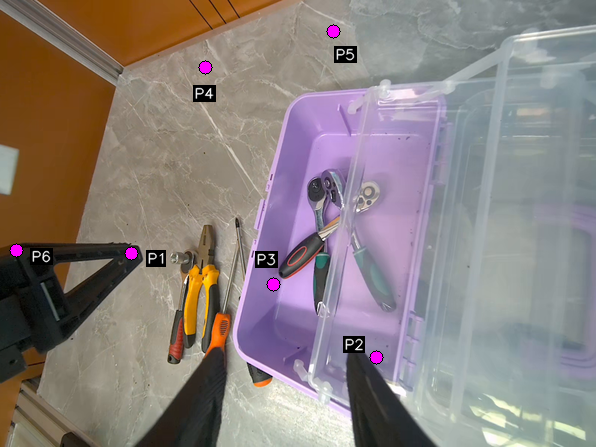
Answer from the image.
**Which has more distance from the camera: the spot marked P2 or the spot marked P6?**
spot marked P2

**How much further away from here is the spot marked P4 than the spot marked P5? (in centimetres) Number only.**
10.8

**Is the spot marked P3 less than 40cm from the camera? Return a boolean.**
True

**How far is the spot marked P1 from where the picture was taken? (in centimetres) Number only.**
22.2

